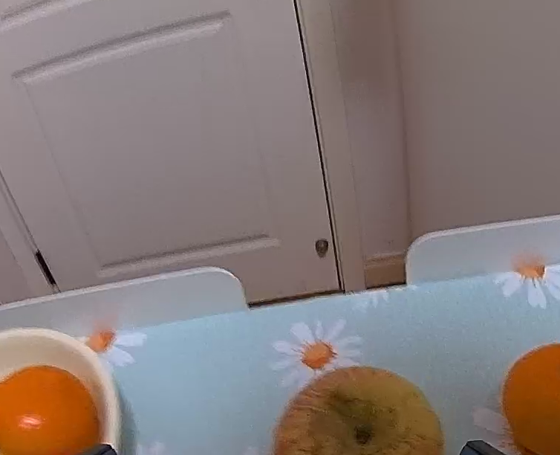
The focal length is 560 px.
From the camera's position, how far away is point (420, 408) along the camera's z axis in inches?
8.31

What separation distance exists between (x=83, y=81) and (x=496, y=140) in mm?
868

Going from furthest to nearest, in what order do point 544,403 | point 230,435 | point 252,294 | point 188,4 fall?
point 252,294 → point 188,4 → point 230,435 → point 544,403

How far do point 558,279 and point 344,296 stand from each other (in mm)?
143

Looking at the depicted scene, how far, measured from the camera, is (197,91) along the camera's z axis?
115.9cm

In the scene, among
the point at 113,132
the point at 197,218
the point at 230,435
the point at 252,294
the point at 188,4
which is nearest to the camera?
the point at 230,435

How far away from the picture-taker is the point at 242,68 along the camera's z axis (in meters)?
1.14

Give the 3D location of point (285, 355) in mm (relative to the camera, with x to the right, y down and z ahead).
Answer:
(3, 75, 318)

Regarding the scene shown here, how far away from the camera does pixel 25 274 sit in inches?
54.64

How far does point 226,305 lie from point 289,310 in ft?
0.13

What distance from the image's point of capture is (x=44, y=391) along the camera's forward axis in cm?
25.8

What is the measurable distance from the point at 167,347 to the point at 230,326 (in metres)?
0.04

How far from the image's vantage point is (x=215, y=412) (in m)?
0.29

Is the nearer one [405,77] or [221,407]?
[221,407]

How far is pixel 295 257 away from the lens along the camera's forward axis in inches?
55.90

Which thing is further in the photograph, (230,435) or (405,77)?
(405,77)

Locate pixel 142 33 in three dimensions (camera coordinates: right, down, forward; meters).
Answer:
(-0.281, -0.410, 1.085)

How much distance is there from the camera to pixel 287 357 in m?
0.32

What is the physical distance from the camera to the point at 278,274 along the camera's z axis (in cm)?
145.2

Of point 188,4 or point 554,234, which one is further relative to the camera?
point 188,4

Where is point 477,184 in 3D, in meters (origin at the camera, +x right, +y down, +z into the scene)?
(0.280, -0.067, 0.756)

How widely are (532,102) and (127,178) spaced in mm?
971

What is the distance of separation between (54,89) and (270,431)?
1.07 meters
